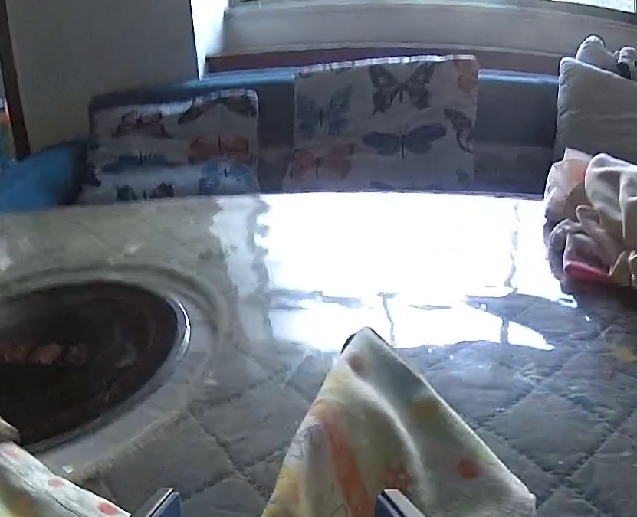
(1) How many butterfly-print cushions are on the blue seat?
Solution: There are two butterfly-print cushions.
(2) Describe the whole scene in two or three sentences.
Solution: A shiny table surface with a quilted diamond pattern fills the foreground, with a dark round area on the left and bright window glare across the middle. A pale printed cloth is bunched up near the gripper, and more crumpled fabric sits on the right. Behind the table is a blue sofa with cushions, under a window.
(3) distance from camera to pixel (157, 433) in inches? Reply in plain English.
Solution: The camera is separated from pixel (157, 433) by 10.7 in.
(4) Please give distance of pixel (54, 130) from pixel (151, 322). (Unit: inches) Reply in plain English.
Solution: From pixel (54, 130) to pixel (151, 322) it is 81.5 in.
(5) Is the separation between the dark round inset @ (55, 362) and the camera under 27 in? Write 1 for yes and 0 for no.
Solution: 1
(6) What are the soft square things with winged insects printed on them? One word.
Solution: Cushions
